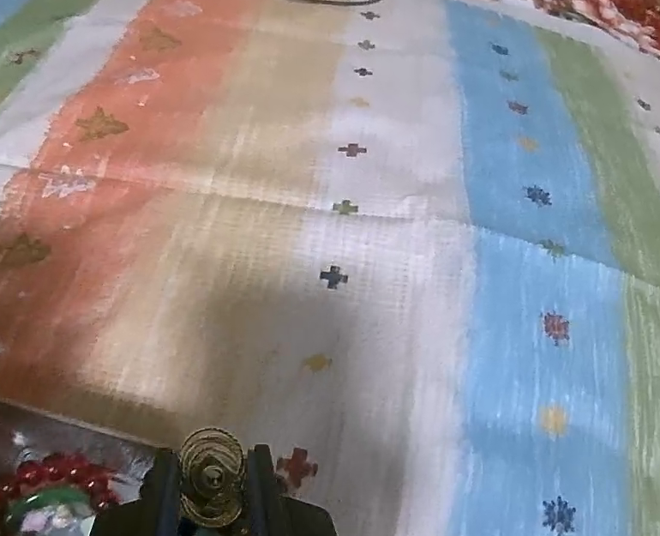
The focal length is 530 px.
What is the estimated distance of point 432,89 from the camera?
441 millimetres

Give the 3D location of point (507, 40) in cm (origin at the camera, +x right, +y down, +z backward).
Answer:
(20.8, -25.7, -53.5)

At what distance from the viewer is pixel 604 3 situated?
660 mm

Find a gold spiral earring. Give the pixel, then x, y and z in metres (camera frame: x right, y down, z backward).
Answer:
(213,472), at (-0.025, 0.046, -0.110)

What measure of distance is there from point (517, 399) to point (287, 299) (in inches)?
5.49

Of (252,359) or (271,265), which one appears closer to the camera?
(252,359)

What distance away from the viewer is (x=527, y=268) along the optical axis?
32.6cm

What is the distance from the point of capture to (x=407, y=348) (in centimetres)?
28.1

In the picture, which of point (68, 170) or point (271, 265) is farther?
point (68, 170)

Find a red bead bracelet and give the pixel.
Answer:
(43, 471)

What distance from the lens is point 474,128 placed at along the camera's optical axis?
414mm

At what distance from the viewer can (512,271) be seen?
322 millimetres

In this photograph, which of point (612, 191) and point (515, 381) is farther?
point (612, 191)

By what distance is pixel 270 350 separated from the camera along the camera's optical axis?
0.897 feet

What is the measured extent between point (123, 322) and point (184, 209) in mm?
89

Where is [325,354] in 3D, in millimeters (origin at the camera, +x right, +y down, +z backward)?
(-2, 45, -275)

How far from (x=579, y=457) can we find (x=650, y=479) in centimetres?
5.6

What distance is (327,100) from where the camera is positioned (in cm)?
41.2

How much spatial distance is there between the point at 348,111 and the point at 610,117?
28.9 centimetres
